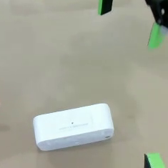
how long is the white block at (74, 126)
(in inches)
5.2 in.
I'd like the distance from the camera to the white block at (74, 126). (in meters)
0.427 m.
